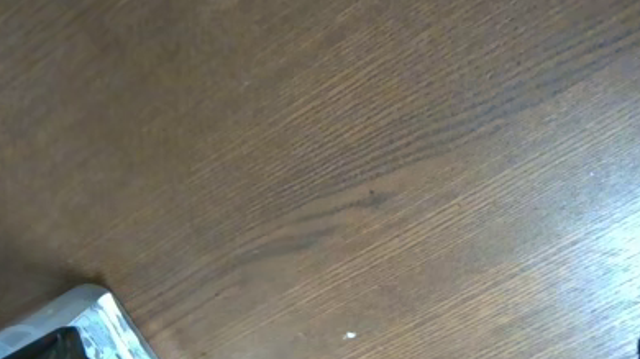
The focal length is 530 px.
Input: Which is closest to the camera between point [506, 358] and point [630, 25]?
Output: Point [630, 25] is closer to the camera.
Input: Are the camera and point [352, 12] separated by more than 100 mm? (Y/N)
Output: Y.
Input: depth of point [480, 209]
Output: 292 mm or so.
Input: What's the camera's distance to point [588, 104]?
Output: Around 272 mm.
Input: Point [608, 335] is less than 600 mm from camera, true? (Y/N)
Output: Y.
